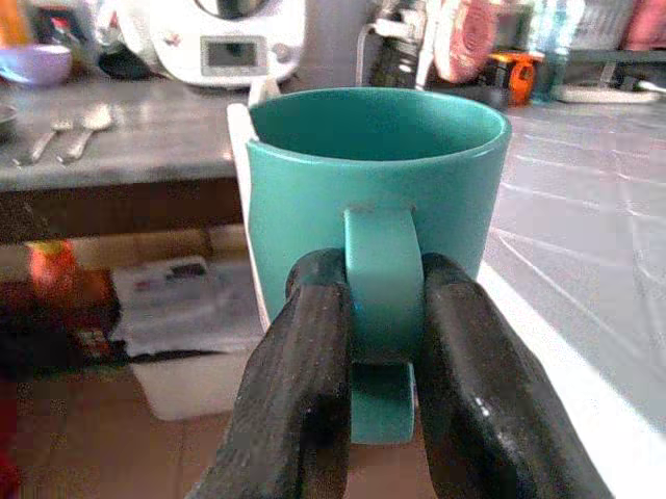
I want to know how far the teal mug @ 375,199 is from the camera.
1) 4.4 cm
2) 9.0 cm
2)

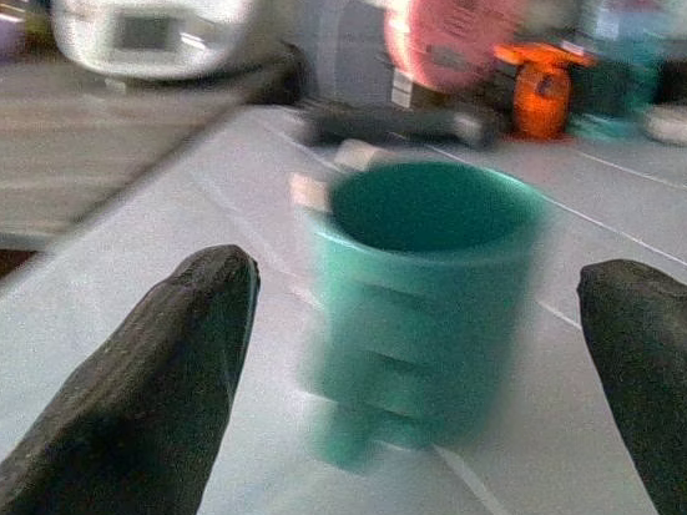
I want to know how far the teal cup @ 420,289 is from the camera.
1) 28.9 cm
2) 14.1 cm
2)

